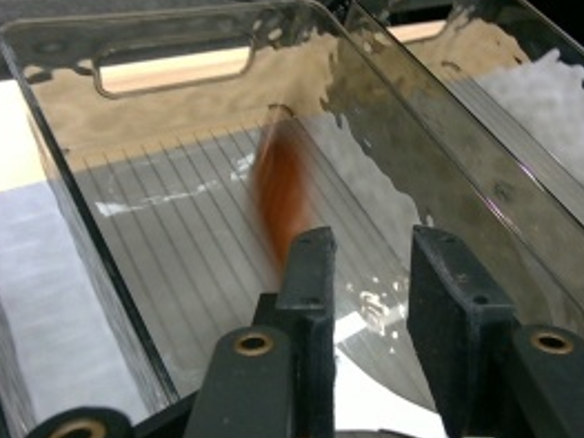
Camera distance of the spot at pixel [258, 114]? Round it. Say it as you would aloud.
Thirty-one centimetres.
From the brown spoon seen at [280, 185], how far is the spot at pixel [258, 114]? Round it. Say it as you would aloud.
Six centimetres.
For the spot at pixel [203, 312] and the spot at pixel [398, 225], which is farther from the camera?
The spot at pixel [398, 225].
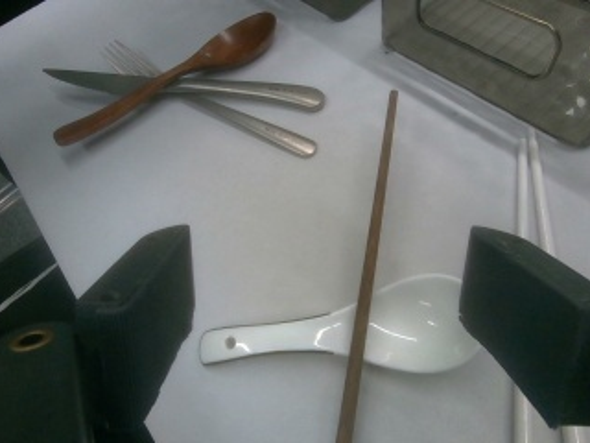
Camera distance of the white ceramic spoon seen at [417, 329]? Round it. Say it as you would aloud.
Eighteen centimetres.
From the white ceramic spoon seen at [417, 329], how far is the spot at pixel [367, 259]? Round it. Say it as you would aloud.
Four centimetres.
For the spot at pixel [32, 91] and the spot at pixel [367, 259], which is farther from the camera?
The spot at pixel [32, 91].
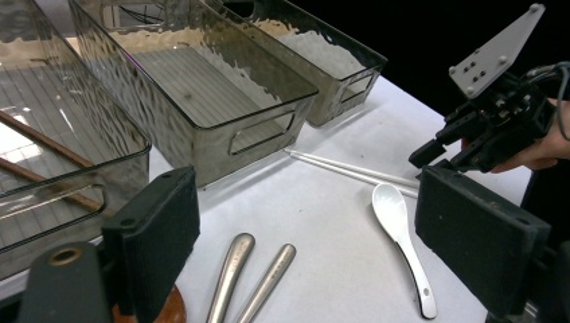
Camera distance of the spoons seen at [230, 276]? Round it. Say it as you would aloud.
Twenty-two centimetres.
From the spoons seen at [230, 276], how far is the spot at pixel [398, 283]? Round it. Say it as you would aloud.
Fifteen centimetres.
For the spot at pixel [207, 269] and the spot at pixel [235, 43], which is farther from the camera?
The spot at pixel [235, 43].
